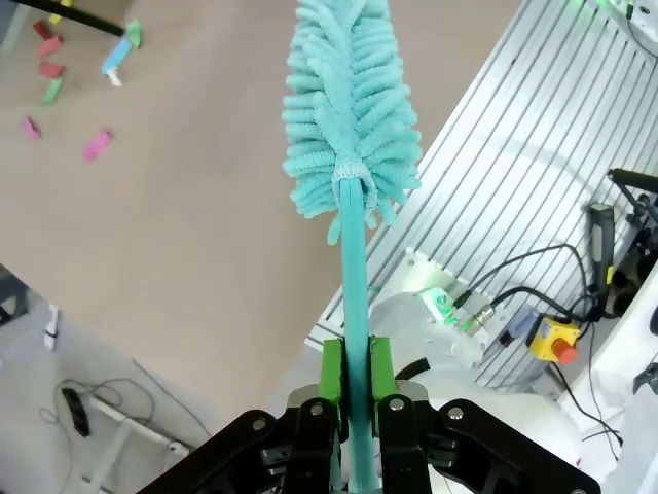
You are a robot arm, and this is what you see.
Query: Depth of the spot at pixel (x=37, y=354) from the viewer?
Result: Roughly 58.7 inches.
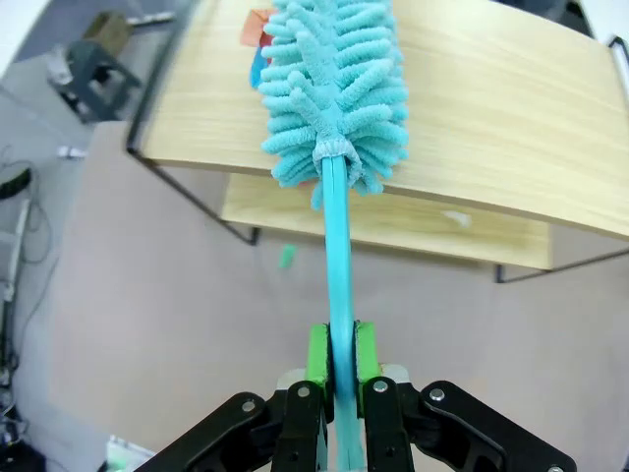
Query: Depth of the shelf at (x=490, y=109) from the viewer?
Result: Roughly 8.6 inches.
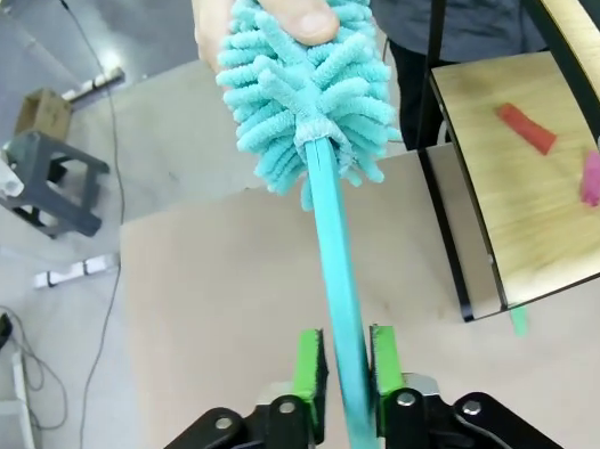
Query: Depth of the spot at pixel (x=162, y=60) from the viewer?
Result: Roughly 70.9 inches.
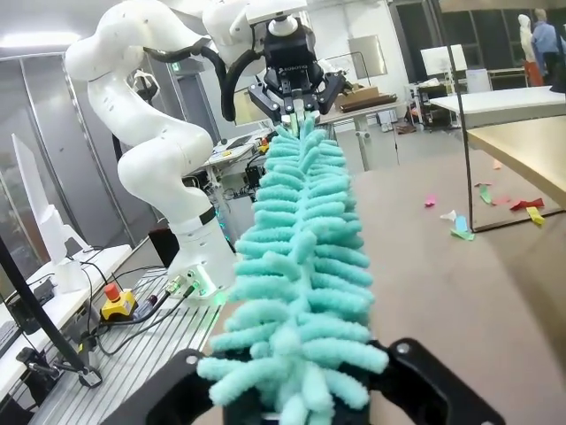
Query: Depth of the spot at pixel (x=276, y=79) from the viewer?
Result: Roughly 16.3 inches.
